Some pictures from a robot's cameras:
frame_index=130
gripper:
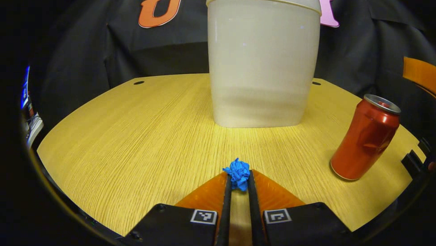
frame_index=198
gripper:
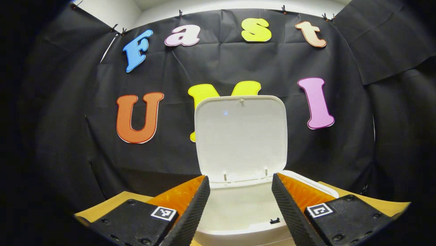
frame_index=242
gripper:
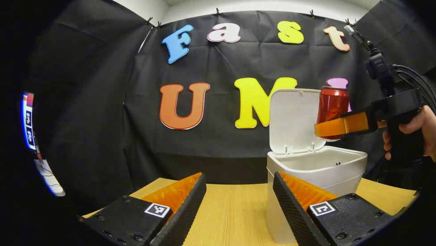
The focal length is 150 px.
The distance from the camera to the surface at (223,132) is seven hundred seventeen millimetres.
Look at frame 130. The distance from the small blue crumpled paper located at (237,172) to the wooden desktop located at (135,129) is two hundred twenty millimetres.
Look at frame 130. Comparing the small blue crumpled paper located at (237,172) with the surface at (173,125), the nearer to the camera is the small blue crumpled paper located at (237,172).
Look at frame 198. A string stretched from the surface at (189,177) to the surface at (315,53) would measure one thousand eighteen millimetres.
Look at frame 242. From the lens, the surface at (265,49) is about seven hundred three millimetres away.
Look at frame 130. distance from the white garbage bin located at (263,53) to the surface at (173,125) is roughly two hundred ten millimetres
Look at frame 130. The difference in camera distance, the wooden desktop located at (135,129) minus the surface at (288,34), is one hundred eight millimetres.
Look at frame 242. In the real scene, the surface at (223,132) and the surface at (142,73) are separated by six hundred thirty-nine millimetres, point to point.
